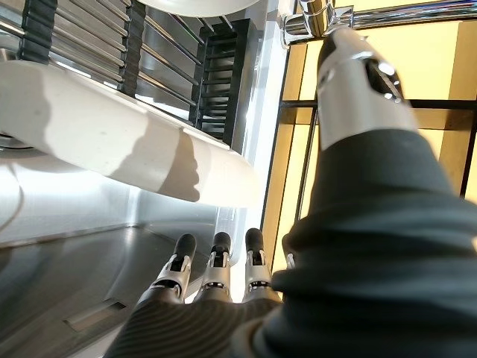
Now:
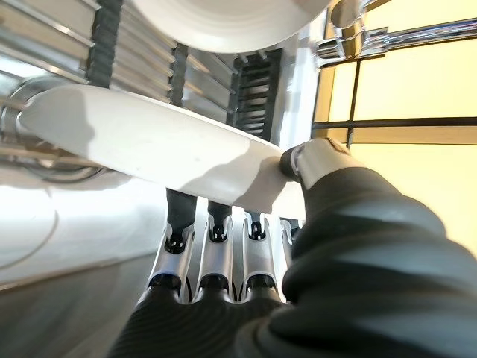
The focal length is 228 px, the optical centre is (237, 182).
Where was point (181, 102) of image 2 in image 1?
[139, 66]
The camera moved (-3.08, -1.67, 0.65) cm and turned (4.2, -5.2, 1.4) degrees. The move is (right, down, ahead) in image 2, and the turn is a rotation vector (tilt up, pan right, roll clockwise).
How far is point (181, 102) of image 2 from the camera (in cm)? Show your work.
Same point in image 1: (139, 66)
Lens distortion: small
Corrected for the turn = (139, 66) rotated by (-4.2, 5.2, -1.4) degrees = (163, 92)
Shift in x = 163 - 181 = -18 px
Pixels from centre = 163 - 237 = -74 px
Depth = (focal length × move right - pixels from centre × move ahead) / shift = (228 × (-3.08) - (-74) × 0.65) / (-18) = (-702.24 - (-48.1)) / (-18) = -654.14 / (-18) = 36.3 cm
